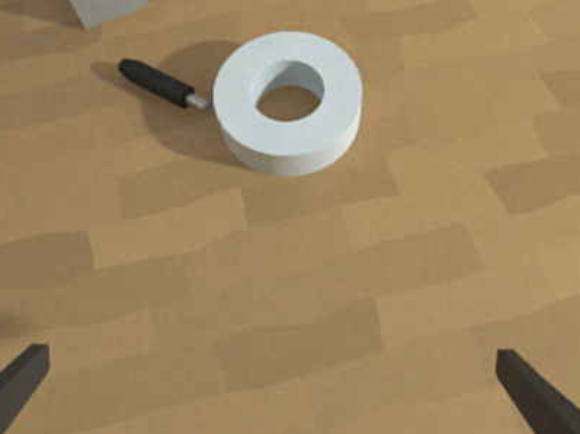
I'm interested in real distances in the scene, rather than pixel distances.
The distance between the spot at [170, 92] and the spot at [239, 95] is 4 cm.
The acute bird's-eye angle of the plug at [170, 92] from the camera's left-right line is 31 degrees.
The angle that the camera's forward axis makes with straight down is 23 degrees.
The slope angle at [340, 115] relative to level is 0 degrees.
